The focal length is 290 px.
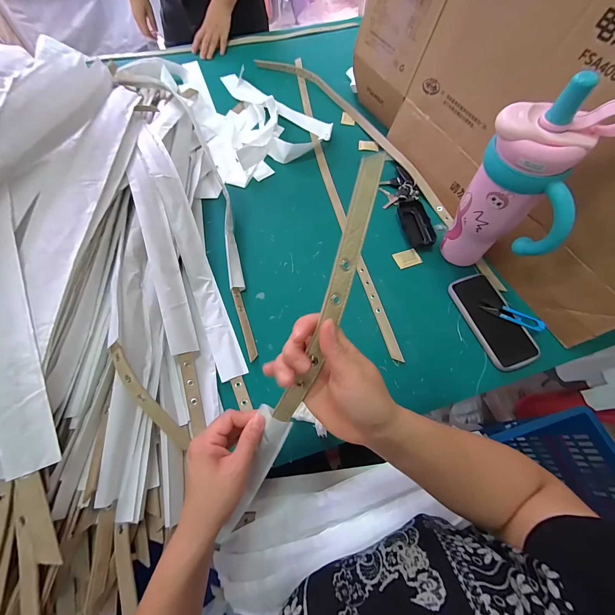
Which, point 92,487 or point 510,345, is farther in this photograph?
point 510,345

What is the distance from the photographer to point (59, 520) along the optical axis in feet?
1.042

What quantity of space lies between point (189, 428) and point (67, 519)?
0.150 meters

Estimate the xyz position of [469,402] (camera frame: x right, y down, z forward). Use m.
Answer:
(0.653, 0.382, 1.167)

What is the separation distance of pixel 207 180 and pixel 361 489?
2.233 feet

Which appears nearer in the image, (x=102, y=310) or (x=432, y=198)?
(x=102, y=310)

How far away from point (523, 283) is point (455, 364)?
0.711 ft

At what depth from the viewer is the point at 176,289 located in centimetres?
47.0

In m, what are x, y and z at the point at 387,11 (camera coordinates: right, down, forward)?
(0.167, -0.623, 0.607)

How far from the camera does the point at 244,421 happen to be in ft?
1.021

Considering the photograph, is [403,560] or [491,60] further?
[491,60]

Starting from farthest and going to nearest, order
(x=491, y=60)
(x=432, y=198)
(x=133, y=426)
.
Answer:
(x=432, y=198), (x=491, y=60), (x=133, y=426)

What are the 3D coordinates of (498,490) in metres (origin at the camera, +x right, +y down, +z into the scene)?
(0.188, 0.180, 0.284)

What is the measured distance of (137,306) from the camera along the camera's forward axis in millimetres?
415

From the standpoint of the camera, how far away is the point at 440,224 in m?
0.612

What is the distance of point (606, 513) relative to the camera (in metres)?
0.794

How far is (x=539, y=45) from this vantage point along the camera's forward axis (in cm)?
42.3

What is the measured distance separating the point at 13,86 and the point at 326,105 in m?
0.655

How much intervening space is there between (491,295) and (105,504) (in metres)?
0.653

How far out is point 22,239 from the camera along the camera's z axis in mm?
350

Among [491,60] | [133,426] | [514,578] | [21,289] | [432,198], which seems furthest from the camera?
[432,198]

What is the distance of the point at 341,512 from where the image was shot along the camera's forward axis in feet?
1.350

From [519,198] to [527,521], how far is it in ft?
1.229
